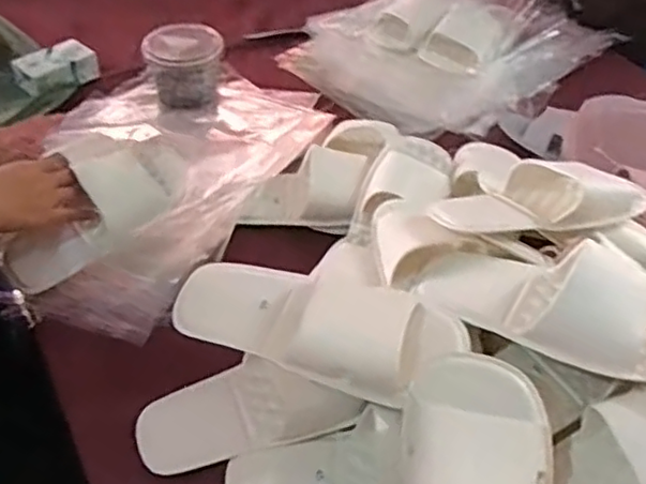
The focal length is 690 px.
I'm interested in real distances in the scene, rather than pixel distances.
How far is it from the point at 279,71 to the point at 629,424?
79.2 centimetres

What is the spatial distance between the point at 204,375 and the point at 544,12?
0.874m

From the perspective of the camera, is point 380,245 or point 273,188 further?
point 273,188

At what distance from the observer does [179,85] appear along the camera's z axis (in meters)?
1.029

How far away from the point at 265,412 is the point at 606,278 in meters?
0.321

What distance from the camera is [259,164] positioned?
2.860ft

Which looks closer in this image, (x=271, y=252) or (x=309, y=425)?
(x=309, y=425)

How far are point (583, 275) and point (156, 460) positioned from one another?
16.10 inches

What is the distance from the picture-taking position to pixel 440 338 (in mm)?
592

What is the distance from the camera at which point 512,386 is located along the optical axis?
0.550 meters

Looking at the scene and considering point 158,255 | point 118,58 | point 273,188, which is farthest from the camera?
point 118,58

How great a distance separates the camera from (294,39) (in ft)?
3.831

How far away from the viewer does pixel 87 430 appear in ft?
2.066

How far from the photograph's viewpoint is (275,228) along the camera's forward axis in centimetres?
82.5

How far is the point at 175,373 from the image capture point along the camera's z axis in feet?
2.167

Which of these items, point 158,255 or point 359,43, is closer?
point 158,255

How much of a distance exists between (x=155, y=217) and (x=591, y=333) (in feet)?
1.506

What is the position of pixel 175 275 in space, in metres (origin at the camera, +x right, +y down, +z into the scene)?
(-0.165, 0.038, 0.754)

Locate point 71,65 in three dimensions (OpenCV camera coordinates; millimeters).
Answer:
(-368, -256, 999)

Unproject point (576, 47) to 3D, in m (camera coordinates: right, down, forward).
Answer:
(0.397, -0.303, 1.122)

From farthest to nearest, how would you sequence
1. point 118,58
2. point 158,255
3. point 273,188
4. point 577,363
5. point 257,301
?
1. point 118,58
2. point 273,188
3. point 158,255
4. point 257,301
5. point 577,363

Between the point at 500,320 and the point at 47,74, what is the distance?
738 mm

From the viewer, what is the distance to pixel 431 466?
506 millimetres
